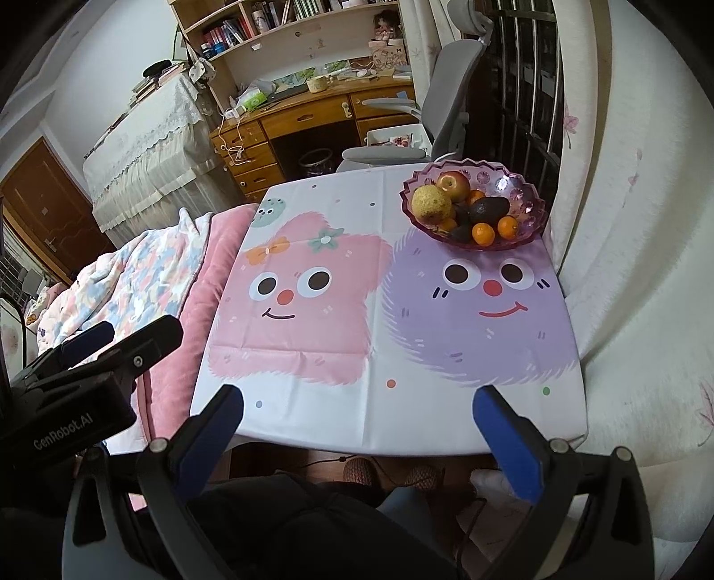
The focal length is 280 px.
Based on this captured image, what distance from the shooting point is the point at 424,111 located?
0.882 metres

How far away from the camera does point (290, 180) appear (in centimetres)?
152.9

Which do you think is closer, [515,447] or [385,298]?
[515,447]

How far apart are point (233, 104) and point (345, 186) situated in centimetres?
142.2

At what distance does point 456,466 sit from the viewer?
0.806 meters

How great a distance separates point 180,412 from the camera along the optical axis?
57.1 centimetres

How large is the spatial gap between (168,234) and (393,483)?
1.399m

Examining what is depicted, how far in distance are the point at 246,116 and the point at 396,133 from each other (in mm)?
845

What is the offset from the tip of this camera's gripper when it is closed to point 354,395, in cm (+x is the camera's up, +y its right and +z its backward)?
(-9.0, -0.6, -24.5)

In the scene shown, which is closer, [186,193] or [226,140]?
[226,140]

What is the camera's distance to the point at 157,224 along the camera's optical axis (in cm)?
154.7

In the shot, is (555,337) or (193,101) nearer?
(555,337)

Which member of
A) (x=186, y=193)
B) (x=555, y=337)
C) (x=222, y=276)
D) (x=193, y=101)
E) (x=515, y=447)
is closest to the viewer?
(x=515, y=447)

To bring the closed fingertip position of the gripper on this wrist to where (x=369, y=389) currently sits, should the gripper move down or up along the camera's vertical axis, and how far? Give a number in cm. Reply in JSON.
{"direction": "down", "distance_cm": 8.0}

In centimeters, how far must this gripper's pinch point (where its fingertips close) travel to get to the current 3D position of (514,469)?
8.1

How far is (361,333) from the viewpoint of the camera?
42.2 centimetres

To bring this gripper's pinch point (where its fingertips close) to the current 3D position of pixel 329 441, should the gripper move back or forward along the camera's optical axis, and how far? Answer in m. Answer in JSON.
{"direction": "forward", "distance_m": 0.218}

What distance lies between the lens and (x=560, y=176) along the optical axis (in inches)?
11.59

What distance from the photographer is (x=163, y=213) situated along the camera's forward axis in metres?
1.476

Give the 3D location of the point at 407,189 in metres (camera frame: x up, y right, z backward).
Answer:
(0.223, 0.093, -0.479)

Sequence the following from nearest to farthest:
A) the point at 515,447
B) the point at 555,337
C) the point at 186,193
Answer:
the point at 515,447 → the point at 555,337 → the point at 186,193

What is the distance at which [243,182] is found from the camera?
1.483 meters

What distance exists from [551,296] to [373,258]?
0.325 m

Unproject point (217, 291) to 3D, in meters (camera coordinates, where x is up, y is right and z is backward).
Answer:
(0.048, -0.432, -0.761)

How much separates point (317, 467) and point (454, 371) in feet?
2.772

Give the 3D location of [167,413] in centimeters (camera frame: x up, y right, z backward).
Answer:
(-28.6, -51.4, -56.2)

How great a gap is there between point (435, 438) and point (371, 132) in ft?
3.798
